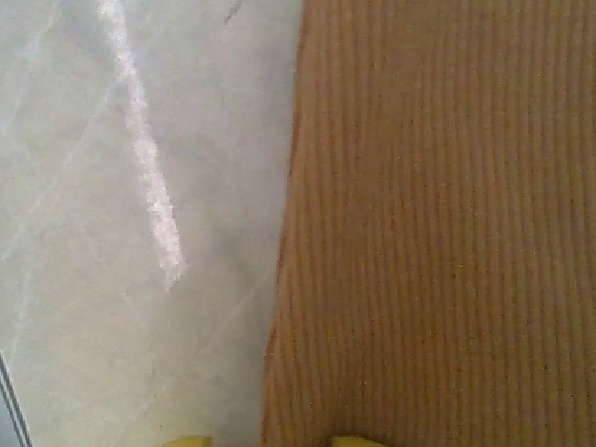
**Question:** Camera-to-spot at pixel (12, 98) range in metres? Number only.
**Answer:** 0.084

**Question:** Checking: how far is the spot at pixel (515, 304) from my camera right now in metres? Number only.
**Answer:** 0.081

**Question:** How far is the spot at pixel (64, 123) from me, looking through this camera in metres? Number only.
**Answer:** 0.084

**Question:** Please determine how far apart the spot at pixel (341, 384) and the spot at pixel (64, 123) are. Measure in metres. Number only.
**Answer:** 0.057

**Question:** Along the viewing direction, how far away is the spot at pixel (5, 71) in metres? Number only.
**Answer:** 0.083

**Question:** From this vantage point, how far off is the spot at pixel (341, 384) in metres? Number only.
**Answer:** 0.084

